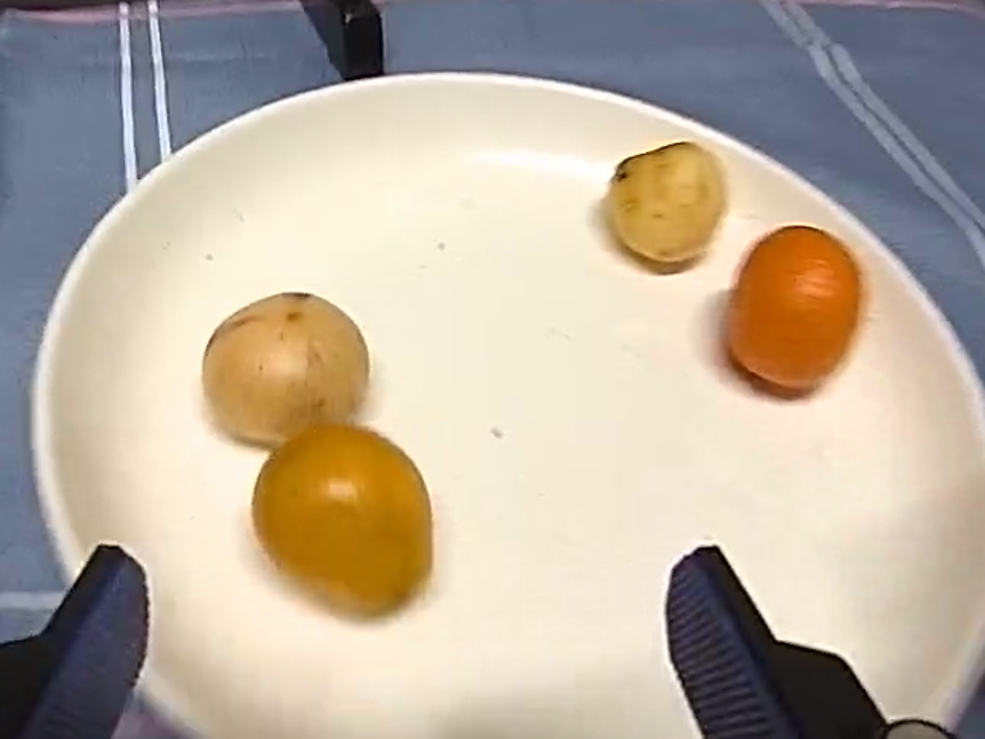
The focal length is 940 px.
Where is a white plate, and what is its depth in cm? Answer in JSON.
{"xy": [508, 727], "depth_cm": 18.8}
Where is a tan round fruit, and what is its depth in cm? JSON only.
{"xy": [289, 362], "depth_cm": 22.0}
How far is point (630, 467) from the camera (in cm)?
24.2
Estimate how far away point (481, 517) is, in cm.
22.7
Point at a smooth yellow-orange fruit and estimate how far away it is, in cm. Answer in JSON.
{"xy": [339, 501], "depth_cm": 18.5}
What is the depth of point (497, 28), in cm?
39.1
